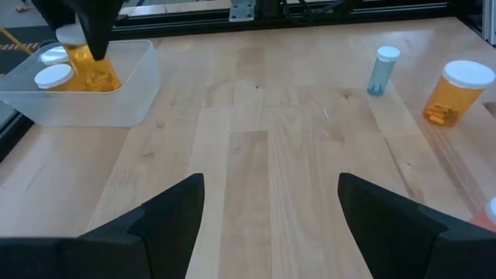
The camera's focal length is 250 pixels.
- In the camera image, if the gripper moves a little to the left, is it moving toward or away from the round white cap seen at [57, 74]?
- toward
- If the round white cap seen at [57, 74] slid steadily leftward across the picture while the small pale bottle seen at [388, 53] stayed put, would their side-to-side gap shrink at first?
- no
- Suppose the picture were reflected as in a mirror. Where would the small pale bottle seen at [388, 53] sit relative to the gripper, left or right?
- left
